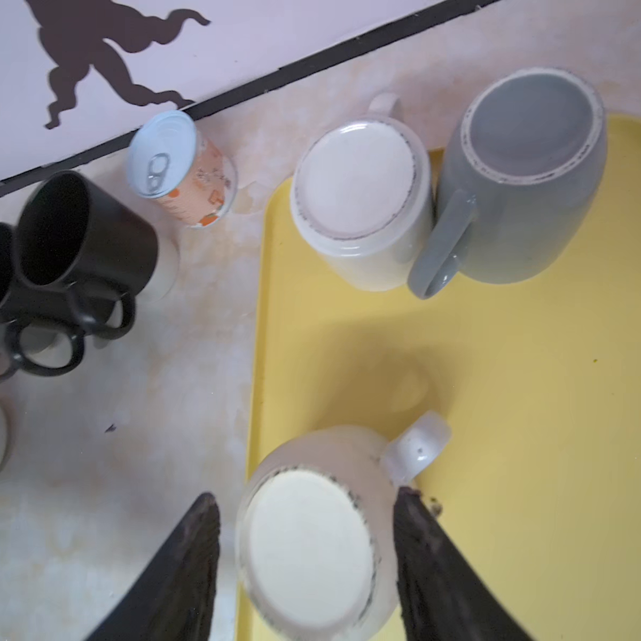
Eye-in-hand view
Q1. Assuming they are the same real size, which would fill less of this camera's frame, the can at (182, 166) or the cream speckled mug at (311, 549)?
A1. the can

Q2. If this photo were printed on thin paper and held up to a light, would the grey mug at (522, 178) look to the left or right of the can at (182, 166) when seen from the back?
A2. left

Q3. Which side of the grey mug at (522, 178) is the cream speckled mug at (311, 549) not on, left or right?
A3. right

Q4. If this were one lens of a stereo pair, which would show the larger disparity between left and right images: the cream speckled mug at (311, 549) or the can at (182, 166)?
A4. the cream speckled mug

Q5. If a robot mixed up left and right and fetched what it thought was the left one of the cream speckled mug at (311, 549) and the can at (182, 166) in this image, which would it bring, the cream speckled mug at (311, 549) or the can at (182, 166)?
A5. the cream speckled mug

